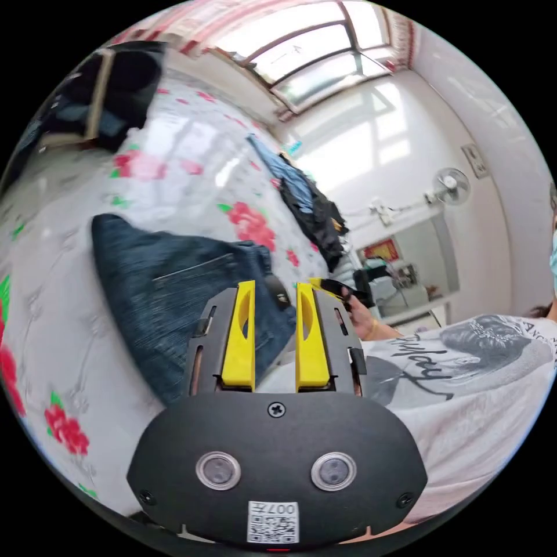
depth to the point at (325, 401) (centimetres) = 4.7
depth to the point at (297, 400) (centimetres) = 4.8
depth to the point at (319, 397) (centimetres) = 4.9
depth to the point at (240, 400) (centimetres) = 4.8
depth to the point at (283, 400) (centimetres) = 4.9
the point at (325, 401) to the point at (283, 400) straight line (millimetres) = 15
